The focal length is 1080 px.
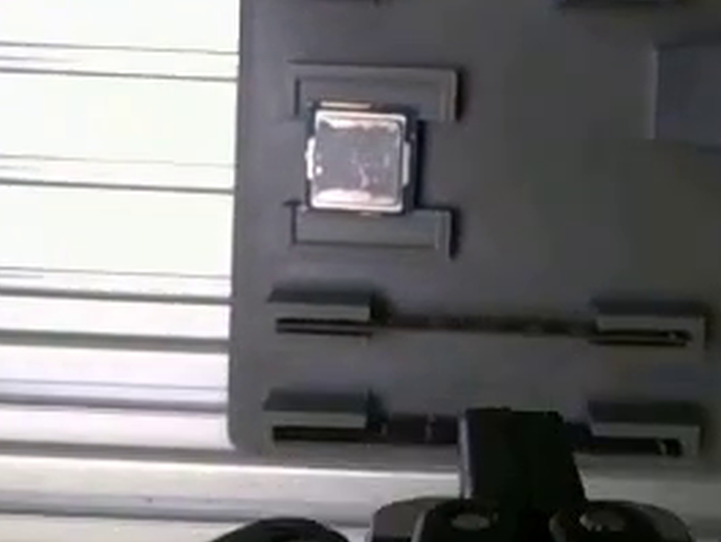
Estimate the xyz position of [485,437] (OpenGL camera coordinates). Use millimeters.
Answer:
(18, -24, -159)

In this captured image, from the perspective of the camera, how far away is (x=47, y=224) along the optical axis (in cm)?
38.5

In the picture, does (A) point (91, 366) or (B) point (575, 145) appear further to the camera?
(A) point (91, 366)

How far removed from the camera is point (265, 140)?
1.199ft

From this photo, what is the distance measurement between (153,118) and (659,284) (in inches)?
7.25

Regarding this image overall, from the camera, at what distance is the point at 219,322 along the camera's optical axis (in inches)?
15.19

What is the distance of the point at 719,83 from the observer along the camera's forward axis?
256 millimetres

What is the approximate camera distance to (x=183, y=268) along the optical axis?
38.4 cm

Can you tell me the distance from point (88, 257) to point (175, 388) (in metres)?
0.06

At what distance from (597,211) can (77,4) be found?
0.19 metres

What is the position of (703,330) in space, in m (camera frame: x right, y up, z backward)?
(0.112, -0.019, -0.348)

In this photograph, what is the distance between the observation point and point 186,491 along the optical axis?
397 millimetres

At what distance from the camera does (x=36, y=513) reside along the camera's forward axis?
1.317ft

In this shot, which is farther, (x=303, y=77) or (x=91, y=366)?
(x=91, y=366)

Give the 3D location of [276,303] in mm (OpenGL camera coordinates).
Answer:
(-27, -10, -354)

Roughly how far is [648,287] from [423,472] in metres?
0.10

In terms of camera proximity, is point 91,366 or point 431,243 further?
point 91,366

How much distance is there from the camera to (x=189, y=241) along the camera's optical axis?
38.2 cm

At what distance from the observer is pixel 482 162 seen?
36.3 centimetres

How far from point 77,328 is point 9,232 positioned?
4.1 centimetres

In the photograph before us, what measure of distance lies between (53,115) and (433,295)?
14.6cm
